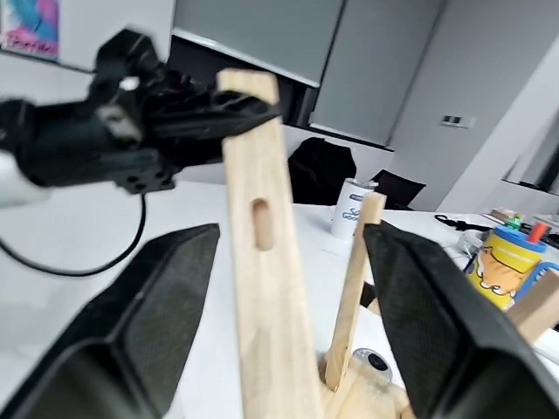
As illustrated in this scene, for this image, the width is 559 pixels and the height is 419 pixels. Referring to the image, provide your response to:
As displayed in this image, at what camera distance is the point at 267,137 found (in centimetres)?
16.4

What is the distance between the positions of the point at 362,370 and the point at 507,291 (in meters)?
0.335

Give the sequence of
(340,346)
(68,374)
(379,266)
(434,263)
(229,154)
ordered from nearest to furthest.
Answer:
(68,374) < (434,263) < (379,266) < (229,154) < (340,346)

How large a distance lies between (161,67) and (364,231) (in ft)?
0.585

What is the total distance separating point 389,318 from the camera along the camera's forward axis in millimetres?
81

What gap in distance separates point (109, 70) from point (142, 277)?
0.515 ft

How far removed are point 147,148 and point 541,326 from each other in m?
0.370

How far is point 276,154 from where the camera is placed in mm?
159

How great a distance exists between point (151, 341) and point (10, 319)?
379 millimetres

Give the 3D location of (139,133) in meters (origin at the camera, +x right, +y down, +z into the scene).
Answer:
(-0.088, -0.053, 0.161)

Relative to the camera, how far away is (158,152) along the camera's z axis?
0.558 ft

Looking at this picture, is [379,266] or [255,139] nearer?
[379,266]

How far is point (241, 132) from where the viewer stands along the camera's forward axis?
0.165m

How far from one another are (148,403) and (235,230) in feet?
0.298

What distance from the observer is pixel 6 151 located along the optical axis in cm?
16.2

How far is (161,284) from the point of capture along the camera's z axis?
6.3 centimetres

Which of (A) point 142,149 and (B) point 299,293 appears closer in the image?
(B) point 299,293

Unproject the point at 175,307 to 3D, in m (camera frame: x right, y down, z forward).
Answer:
(-0.029, 0.023, 0.069)

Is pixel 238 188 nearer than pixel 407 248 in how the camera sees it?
No

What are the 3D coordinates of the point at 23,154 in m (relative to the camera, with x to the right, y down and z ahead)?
(-0.162, -0.042, 0.163)

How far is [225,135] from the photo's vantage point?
16.5 cm

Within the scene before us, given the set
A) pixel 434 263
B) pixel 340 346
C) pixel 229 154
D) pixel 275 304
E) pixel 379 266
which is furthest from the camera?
pixel 340 346

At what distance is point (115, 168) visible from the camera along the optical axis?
168 millimetres
